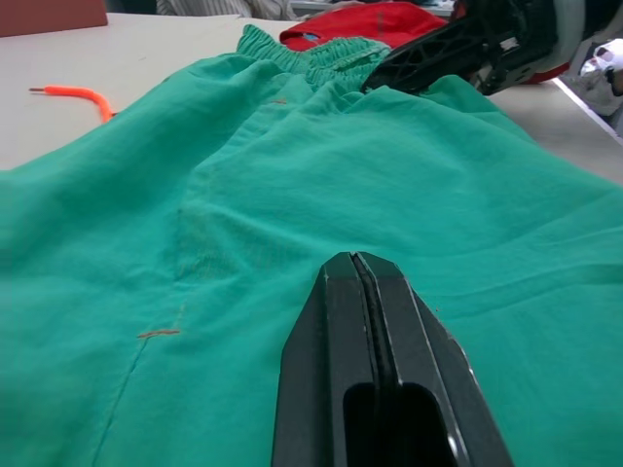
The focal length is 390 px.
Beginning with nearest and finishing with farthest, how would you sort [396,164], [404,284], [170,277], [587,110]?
[404,284] → [170,277] → [396,164] → [587,110]

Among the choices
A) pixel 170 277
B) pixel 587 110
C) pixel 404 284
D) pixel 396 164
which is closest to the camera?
pixel 404 284

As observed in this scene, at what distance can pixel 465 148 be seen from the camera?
0.15 meters

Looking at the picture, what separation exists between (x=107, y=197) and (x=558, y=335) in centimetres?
12.4

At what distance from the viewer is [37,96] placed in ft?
0.98

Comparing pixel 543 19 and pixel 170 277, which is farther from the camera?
pixel 543 19

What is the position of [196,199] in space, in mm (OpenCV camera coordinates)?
(-36, -10, 120)

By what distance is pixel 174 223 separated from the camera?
0.12 m

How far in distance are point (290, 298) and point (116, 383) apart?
42mm

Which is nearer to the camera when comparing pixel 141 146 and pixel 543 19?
pixel 141 146

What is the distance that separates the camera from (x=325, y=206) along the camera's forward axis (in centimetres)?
12.1

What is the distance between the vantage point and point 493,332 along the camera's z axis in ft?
0.28

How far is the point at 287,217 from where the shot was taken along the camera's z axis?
116mm

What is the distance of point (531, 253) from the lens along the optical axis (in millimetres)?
106

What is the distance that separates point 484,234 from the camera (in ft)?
0.38

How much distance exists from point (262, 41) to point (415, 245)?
7.06 inches

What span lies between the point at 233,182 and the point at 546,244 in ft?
0.32

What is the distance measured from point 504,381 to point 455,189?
2.85 inches

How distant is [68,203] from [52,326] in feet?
0.12

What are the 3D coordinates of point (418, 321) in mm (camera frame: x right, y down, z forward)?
(19, 15, 65)

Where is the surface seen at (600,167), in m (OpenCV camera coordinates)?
(0.155, -0.035, 0.200)

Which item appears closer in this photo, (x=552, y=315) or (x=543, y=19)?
(x=552, y=315)

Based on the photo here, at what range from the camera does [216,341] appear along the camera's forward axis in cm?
8.6
